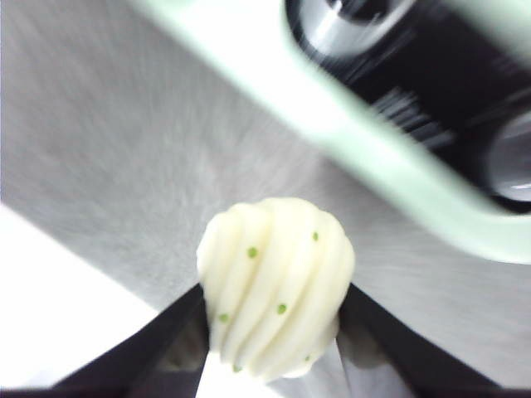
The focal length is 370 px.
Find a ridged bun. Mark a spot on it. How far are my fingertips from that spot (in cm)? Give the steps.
Where the fingertips would meet: pixel (275, 287), depth ~ 12.3 cm
Ridged bun: pixel (275, 249), depth ~ 9.5 cm
Forward = object depth - fingertip depth = 9.5 - 12.3 = -2.8 cm
Right of the fingertips ~ 0.0 cm
Down from the fingertips ~ -1.7 cm
Distance = sqrt(forward**2 + right**2 + down**2) = sqrt((-2.8)**2 + 0.0**2 + (-1.7)**2) = 3.3 cm
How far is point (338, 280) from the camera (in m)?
0.101
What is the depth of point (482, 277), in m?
0.199
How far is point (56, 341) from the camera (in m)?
0.238
